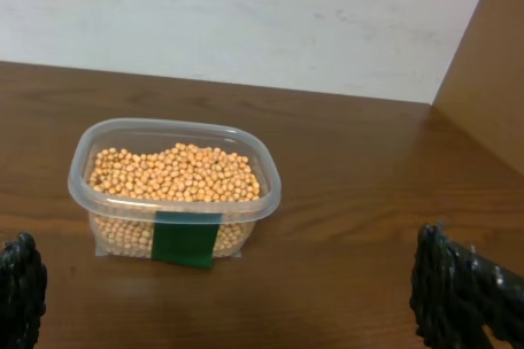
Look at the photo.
left or right for the beans located at <175, 172>
left
Depth of the beans located at <175, 172> from the viewer?
approx. 0.316 m
